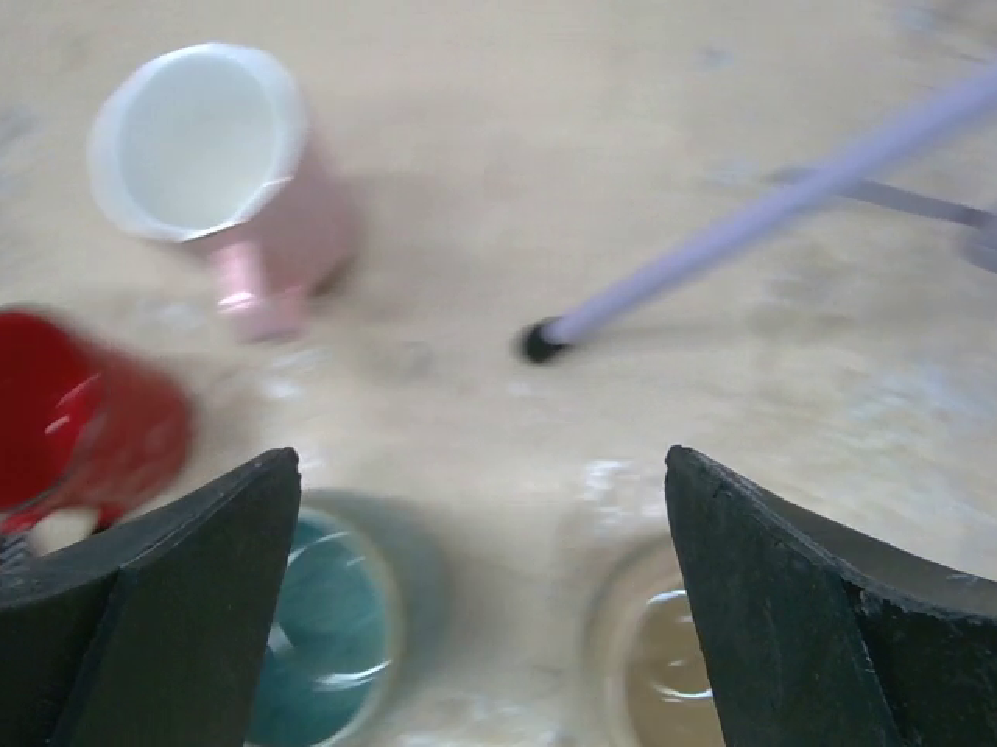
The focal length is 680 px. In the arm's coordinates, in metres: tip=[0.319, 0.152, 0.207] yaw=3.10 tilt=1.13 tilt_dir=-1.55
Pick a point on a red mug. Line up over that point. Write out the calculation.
Red mug: pixel (52, 419)
Going straight down, the gripper lands at: (525, 555)
Error right in the picture ~ -0.240 m
Error up in the picture ~ 0.066 m
Picture right, in the arm's axes = (cos(yaw), sin(yaw)) = (cos(3.10), sin(3.10)) = (-0.999, 0.042)
Picture up, in the arm's axes = (-sin(yaw), cos(yaw)) = (-0.042, -0.999)
Move = error right * picture right + error up * picture up = -0.240 * (-0.999, 0.042) + 0.066 * (-0.042, -0.999) = (0.237, -0.076) m
New position = tip + move = (0.319, 0.152) + (0.237, -0.076) = (0.556, 0.076) m
Distance to move = sqrt(0.237**2 + (-0.076)**2) = 0.249 m
Lined up already (within 0.02 m)? 0.249 >= 0.02, so no
